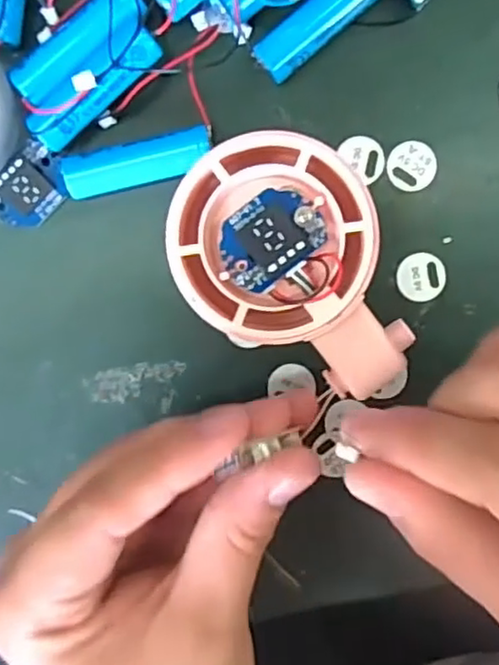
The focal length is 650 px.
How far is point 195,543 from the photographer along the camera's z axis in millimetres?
170

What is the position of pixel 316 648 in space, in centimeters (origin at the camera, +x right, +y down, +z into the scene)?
(3.3, 15.1, 32.0)

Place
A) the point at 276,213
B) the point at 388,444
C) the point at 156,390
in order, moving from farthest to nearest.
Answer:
the point at 156,390 → the point at 276,213 → the point at 388,444

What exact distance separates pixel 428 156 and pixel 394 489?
0.12 metres

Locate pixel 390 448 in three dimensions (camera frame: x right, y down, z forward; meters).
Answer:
(0.032, 0.026, 0.147)

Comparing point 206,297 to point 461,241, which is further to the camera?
point 461,241

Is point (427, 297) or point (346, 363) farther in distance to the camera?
point (427, 297)

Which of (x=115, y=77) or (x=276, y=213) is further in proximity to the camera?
(x=115, y=77)

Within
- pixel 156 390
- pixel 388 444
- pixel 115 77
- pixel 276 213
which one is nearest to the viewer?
pixel 388 444

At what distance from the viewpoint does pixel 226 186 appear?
172mm

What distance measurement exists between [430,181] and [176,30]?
99 mm

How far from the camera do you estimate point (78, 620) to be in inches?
6.51

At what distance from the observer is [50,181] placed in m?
0.22

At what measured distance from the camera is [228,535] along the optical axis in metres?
0.17

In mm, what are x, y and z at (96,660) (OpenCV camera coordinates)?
(-38, 81, 168)

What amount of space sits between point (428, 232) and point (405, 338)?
46 mm

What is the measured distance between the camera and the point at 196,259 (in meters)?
0.17

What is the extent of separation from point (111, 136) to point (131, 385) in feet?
0.28

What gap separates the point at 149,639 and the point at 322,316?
9.2 cm

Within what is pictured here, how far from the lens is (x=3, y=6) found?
20.6cm

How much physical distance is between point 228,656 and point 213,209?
0.12m

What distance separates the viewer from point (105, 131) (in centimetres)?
21.9

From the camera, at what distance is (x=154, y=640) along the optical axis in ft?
0.55
